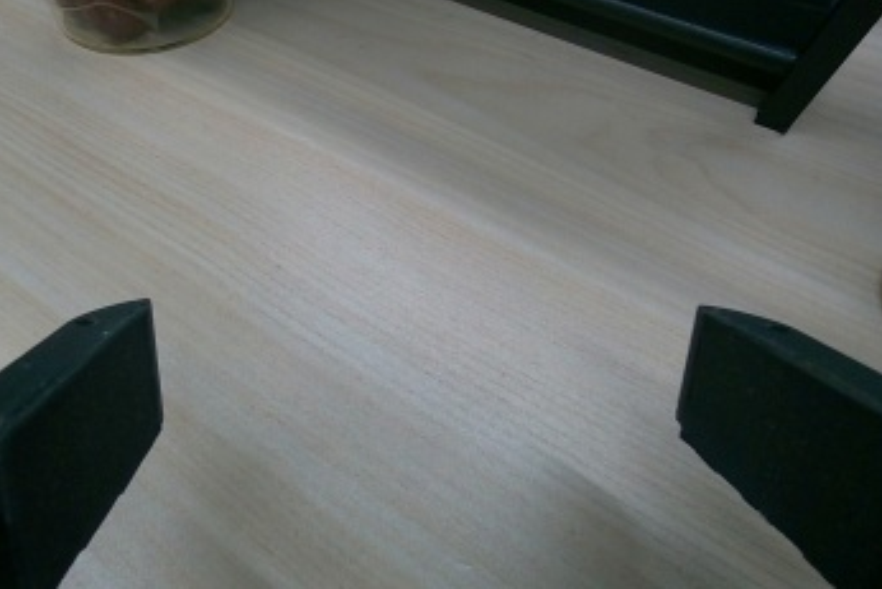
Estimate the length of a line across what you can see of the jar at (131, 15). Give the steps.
True size ≈ 5.6 cm
Opposite edges: (59, 15), (228, 15)
Apparent size = 228 - 59 = 169 px
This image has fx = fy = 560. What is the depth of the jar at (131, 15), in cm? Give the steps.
Distance from the camera = focal length · true size / apparent size = 560 · 5.6 / 169 = 18.6 cm
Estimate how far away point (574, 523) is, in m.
0.10
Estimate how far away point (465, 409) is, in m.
0.12
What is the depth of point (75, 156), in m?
0.16
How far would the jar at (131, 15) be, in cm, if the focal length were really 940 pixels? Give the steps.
Distance from the camera = focal length · true size / apparent size = 940 · 5.6 / 169 = 31.1 cm
